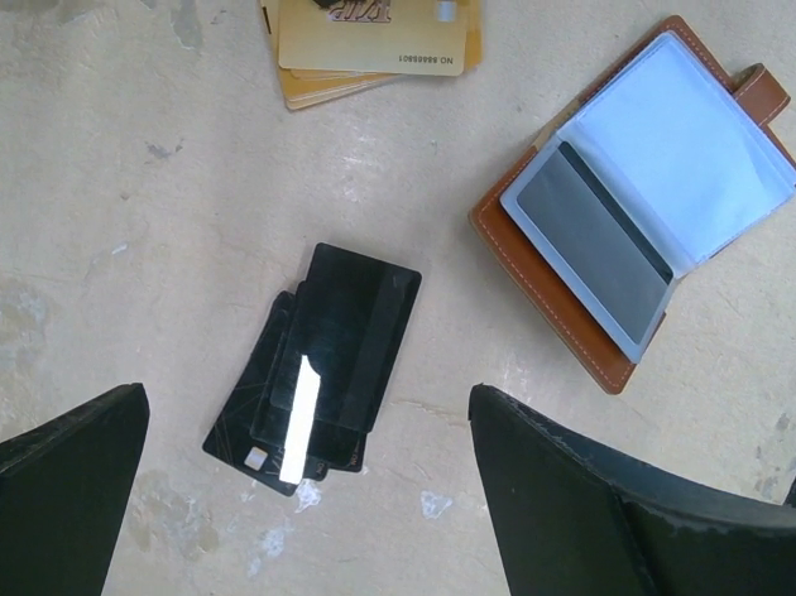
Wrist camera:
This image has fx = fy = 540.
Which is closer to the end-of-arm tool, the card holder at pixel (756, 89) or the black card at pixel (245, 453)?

black card

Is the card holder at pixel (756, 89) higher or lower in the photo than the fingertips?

higher

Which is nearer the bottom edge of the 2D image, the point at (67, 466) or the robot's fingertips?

the point at (67, 466)

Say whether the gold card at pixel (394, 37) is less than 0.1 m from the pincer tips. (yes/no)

no

